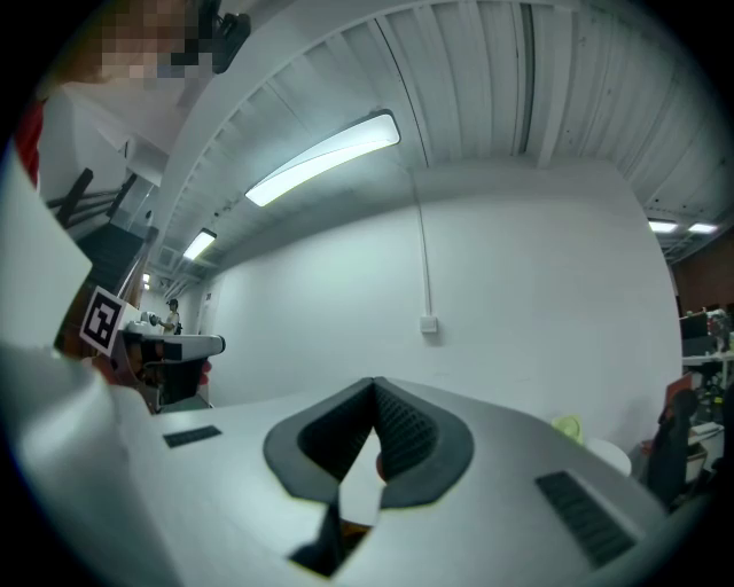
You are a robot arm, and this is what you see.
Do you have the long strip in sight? yep
